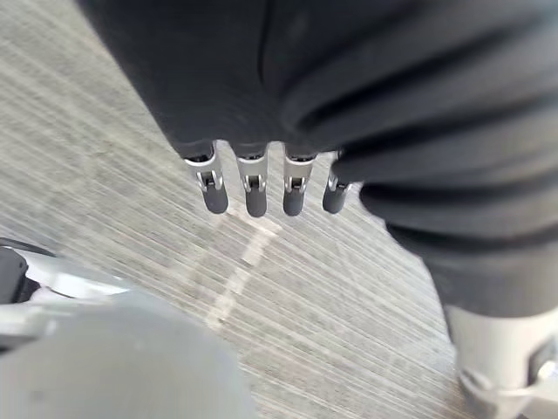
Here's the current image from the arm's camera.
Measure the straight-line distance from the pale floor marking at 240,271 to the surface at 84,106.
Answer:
465 mm
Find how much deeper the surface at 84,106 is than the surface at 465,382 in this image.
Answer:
442 mm
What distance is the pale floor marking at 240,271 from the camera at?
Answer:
623 mm
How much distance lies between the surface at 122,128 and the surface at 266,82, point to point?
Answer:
607 mm
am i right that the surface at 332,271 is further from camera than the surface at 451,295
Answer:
Yes
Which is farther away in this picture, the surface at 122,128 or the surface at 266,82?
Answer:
The surface at 122,128
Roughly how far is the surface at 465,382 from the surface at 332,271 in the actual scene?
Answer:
650 mm
